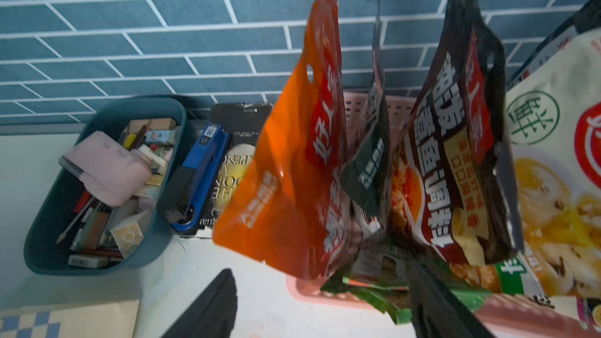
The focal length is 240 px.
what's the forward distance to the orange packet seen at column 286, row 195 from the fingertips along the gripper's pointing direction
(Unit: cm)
3.6 cm.
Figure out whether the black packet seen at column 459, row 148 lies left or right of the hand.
Right.
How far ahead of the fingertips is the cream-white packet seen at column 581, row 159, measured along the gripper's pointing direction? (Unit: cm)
10.8 cm.
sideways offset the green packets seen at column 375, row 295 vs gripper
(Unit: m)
Right: 0.051 m.
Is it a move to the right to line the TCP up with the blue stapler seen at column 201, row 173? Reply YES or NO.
NO.
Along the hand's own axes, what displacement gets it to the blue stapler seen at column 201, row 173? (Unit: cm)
Left: 17.0 cm, then down: 10.8 cm, then forward: 22.7 cm.
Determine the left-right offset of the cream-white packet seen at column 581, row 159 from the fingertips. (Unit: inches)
Right: 8.5 in.
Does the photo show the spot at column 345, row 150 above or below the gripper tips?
Above.
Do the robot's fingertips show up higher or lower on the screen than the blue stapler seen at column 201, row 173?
Lower.
